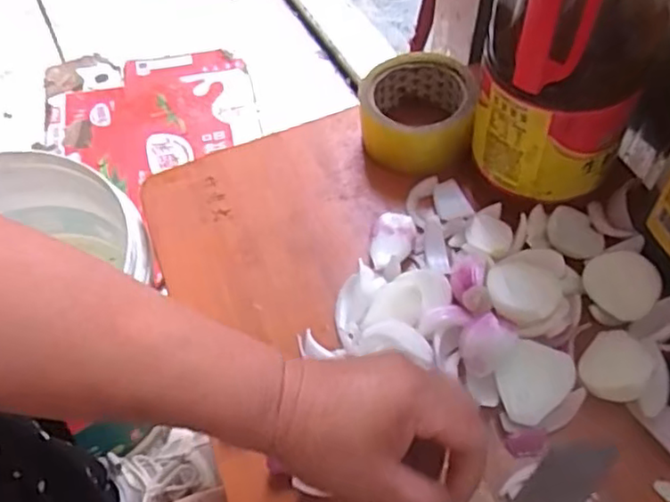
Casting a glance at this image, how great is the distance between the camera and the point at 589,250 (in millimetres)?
488

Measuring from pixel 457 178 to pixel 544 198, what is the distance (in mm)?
76

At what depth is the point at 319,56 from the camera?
106.0cm

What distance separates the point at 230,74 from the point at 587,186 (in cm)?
70.0

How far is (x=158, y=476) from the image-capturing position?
58.7cm

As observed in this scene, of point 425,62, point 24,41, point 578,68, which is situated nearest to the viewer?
point 578,68

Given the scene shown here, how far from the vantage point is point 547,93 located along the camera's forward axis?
1.366 feet

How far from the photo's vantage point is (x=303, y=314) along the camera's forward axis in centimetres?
48.6

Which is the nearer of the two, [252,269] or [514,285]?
[514,285]

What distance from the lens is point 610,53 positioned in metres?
0.385

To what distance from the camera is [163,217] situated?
21.46 inches

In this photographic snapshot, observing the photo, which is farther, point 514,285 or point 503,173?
point 503,173

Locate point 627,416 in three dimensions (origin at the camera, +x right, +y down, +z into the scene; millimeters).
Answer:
(191, 108, 418)

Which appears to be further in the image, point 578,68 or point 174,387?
point 578,68

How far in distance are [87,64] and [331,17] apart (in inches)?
16.21

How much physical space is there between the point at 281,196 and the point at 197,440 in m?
0.277

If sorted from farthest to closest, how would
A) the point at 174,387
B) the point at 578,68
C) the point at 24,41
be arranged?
the point at 24,41
the point at 578,68
the point at 174,387

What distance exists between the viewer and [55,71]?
1.025 metres

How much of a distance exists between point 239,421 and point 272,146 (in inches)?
13.11

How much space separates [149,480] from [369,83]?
1.325 ft

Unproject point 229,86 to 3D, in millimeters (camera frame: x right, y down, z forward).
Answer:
(-168, -261, 1020)

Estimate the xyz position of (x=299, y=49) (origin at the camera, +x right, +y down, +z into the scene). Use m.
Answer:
(-0.058, -0.332, 1.059)

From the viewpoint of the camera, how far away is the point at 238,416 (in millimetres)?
306
